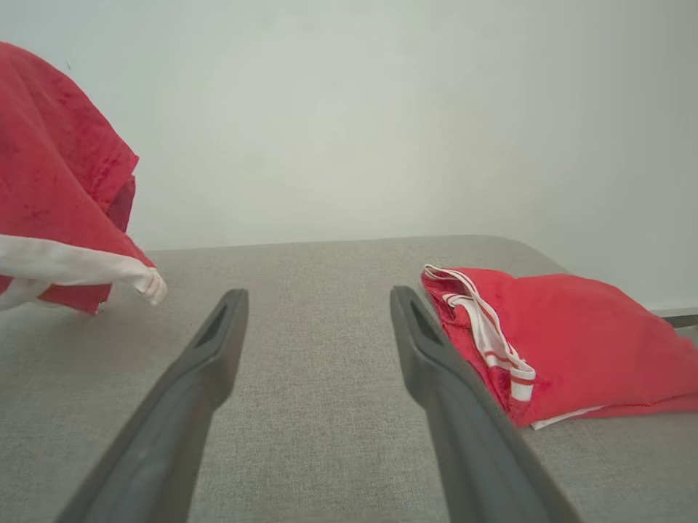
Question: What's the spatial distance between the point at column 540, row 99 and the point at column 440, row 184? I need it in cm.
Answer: 20.7 cm

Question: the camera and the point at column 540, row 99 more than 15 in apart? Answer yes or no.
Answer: yes

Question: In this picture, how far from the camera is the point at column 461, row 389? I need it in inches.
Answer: 3.0 in

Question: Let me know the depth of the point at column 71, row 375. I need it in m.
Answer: 0.249 m

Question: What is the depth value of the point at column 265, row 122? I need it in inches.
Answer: 23.3 in

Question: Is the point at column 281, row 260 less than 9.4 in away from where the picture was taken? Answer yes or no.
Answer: no

